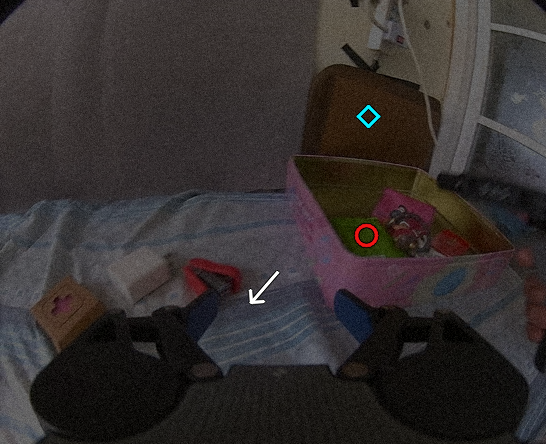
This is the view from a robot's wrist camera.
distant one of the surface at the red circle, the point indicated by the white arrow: The surface at the red circle.
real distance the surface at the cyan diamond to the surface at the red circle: 26.7 cm.
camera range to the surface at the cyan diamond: 43.7 cm.
